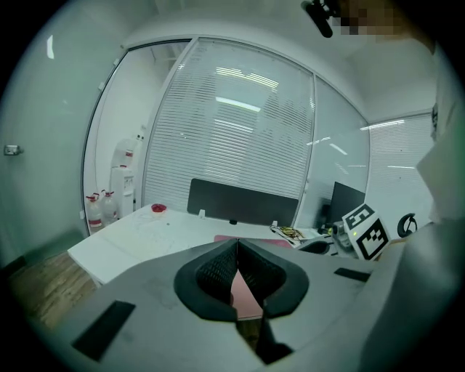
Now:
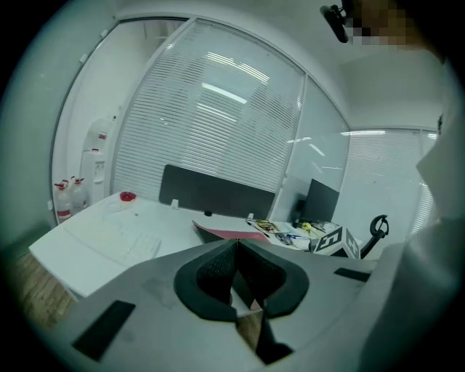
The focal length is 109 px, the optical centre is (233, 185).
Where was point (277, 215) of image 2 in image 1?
[301, 221]
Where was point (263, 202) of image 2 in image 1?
[286, 209]
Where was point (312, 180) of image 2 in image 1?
[335, 183]
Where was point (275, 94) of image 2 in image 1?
[286, 100]
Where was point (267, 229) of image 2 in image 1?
[292, 236]
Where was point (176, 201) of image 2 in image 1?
[203, 211]
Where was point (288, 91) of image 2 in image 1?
[300, 94]
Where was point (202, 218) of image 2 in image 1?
[227, 226]
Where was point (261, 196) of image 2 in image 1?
[284, 203]
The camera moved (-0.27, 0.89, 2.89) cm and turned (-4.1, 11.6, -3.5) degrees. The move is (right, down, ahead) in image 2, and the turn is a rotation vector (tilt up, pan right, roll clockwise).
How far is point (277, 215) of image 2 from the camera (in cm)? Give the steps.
Same point in image 1: (301, 221)
Lens distortion: too large to triangulate
Estimated depth ≈ 92.5 cm
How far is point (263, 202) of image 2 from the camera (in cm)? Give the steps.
Same point in image 1: (286, 209)
Lens distortion: small
Corrected for the turn = (286, 209) rotated by (4.1, -11.6, 3.5) degrees = (259, 202)
Parallax in x = 259 - 263 = -4 px, too small to triangulate
Estimated depth ≈ 80.3 cm
